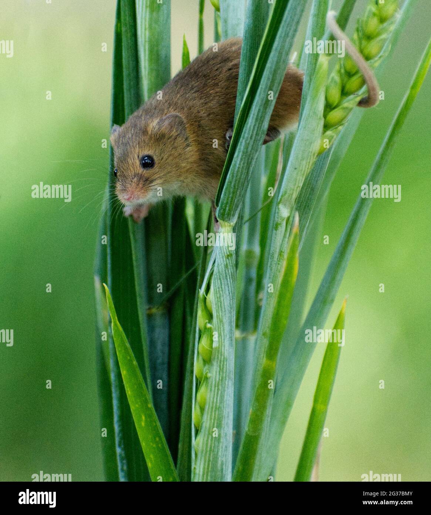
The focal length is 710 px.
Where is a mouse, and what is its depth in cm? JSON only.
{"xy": [201, 126], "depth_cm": 20.0}
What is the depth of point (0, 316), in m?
0.24
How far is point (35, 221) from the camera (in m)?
0.26
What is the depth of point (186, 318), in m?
0.17
